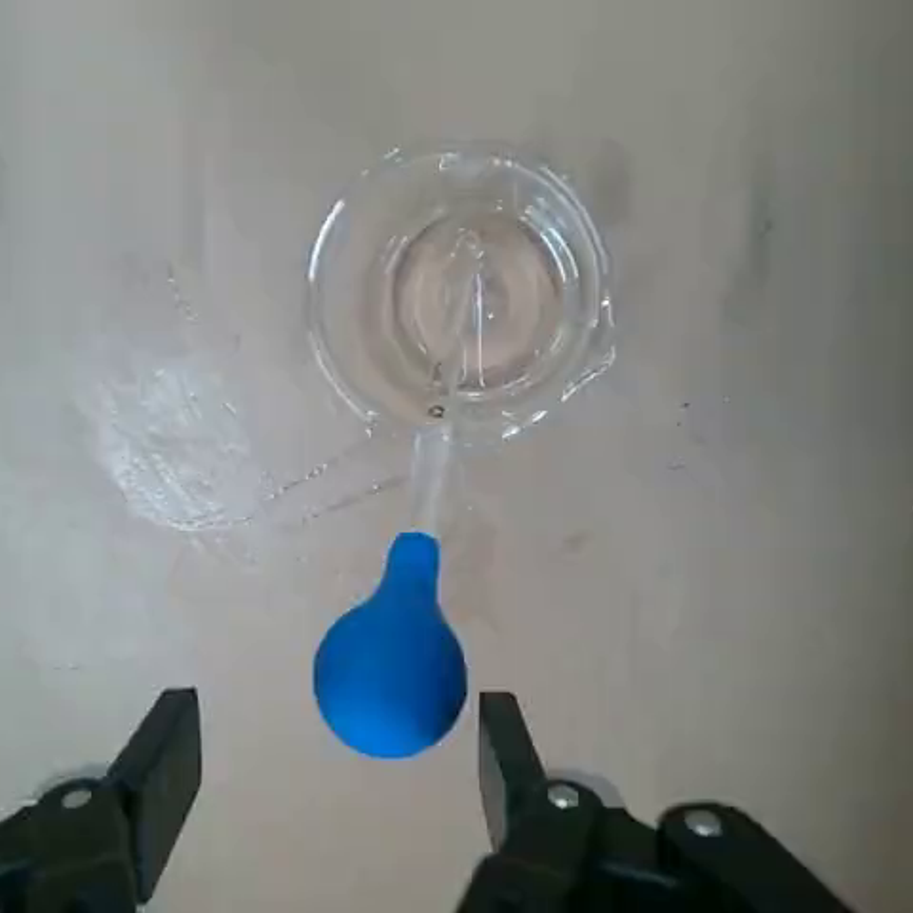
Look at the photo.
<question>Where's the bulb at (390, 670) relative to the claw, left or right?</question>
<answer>Right.</answer>
